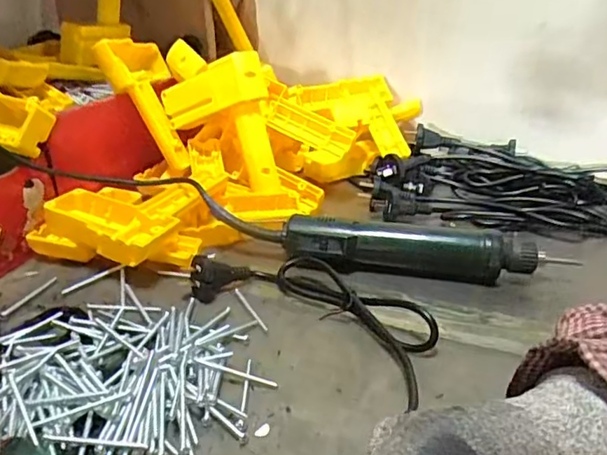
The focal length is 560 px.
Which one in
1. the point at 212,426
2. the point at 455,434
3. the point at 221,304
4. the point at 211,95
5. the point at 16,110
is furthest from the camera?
the point at 211,95

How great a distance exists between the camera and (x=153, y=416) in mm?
329

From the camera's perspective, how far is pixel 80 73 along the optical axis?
1.945 feet

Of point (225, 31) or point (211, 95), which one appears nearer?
point (211, 95)

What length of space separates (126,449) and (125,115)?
1.194 feet

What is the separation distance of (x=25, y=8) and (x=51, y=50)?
192 millimetres

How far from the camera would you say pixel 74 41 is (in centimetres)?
59.6

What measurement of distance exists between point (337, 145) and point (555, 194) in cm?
23.4

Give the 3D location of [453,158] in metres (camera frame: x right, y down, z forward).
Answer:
(0.170, -0.078, 0.626)

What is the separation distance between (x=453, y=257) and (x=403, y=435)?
29.6 cm

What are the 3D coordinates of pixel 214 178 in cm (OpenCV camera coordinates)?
(-8.8, -4.8, 55.3)

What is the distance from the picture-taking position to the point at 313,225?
19.24 inches

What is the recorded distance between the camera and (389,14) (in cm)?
63.2

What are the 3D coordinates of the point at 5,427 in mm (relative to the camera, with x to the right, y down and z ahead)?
(-172, 116, 326)

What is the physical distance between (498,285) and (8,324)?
15.33 inches

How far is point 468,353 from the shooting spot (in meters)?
0.388

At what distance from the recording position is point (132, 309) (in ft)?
1.417

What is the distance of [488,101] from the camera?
72.5 centimetres

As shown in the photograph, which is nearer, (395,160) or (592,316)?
(592,316)

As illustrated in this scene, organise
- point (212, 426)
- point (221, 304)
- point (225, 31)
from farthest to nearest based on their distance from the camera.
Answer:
point (225, 31) → point (221, 304) → point (212, 426)

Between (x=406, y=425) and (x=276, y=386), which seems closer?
(x=406, y=425)

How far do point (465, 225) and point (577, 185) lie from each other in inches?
5.42

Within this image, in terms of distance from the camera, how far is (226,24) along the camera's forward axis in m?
0.730
